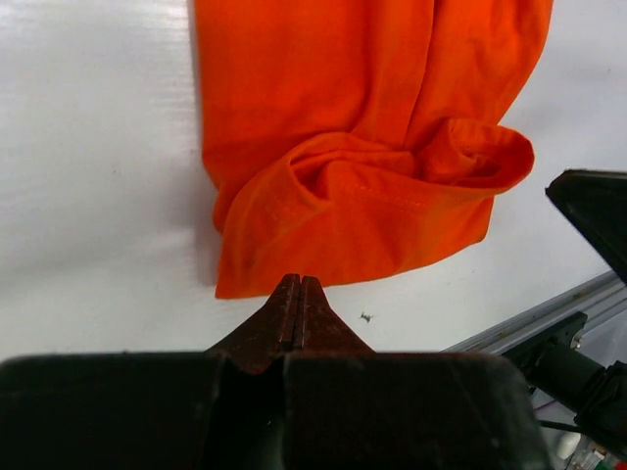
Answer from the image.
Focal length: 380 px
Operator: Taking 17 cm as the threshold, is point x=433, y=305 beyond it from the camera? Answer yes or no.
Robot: Yes.
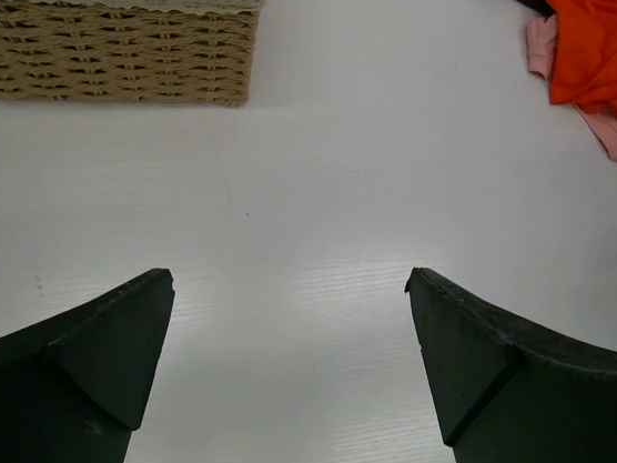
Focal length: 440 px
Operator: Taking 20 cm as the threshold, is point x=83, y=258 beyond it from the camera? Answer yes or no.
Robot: Yes.
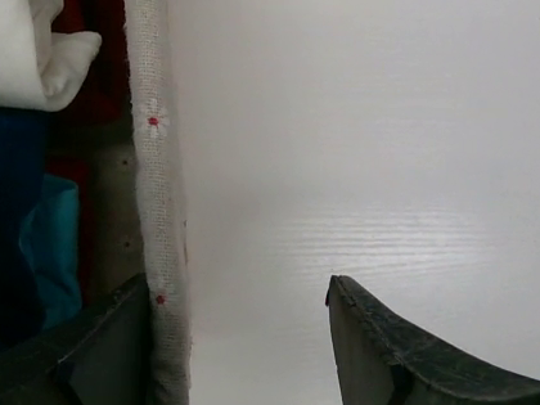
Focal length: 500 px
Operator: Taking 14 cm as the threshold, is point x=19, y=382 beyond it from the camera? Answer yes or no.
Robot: No.
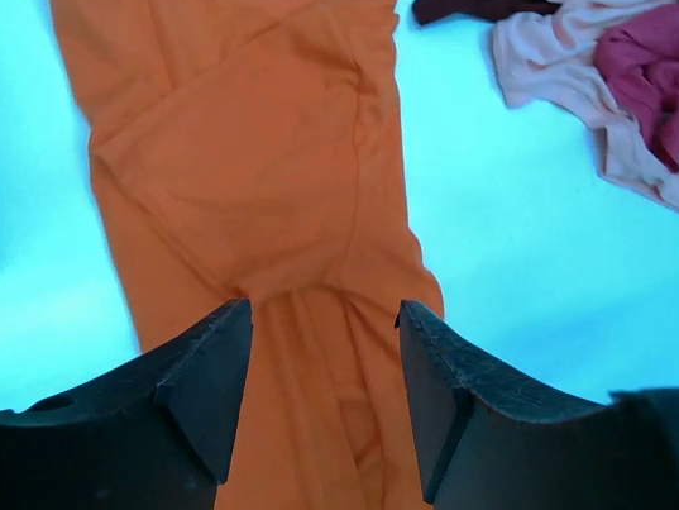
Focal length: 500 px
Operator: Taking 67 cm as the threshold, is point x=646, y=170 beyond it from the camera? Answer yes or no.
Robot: No.
